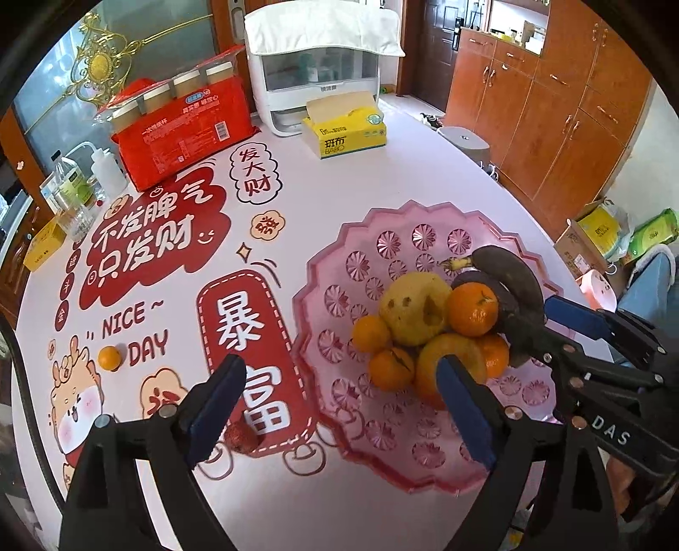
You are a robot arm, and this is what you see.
Operator: Tell me which of point (220,483) and point (381,102) sits nearer to the lens.
Robot: point (220,483)
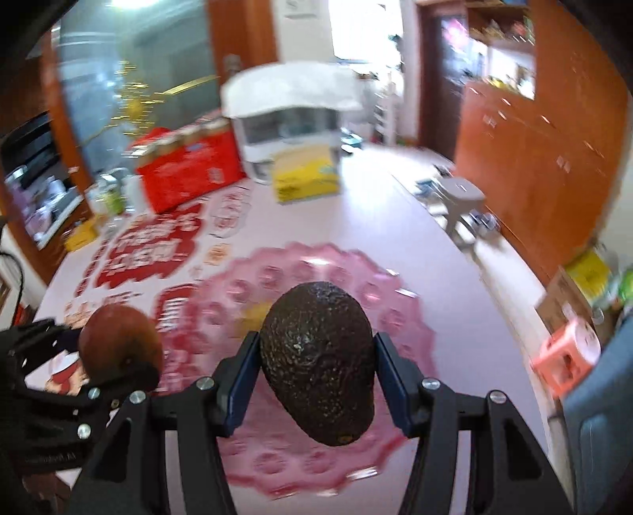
Operator: Tell me which of point (143,235) and point (228,449) sits nearer to the lens.
Robot: point (228,449)
